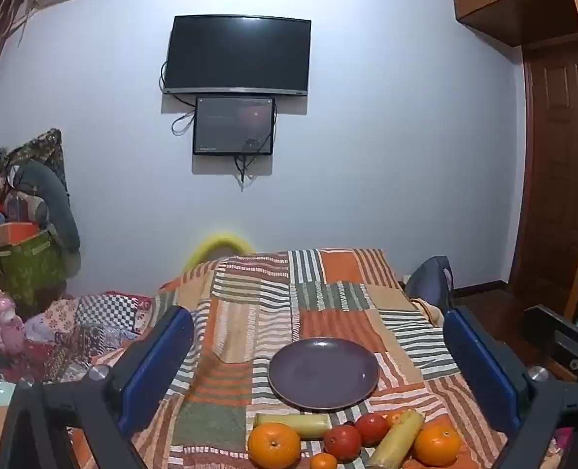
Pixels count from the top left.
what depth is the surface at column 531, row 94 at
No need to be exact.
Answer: 1.5m, roughly.
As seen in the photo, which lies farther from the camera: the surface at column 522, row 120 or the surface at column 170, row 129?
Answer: I think the surface at column 522, row 120.
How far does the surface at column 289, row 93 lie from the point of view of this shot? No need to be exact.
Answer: 1.4m or so.
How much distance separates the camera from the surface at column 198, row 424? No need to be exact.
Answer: It's 0.4m away.
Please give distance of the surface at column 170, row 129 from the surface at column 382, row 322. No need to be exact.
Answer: approx 1.3m
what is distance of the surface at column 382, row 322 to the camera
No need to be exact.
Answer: Estimated at 0.7m.
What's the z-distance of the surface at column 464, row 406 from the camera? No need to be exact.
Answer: It's about 0.4m away.
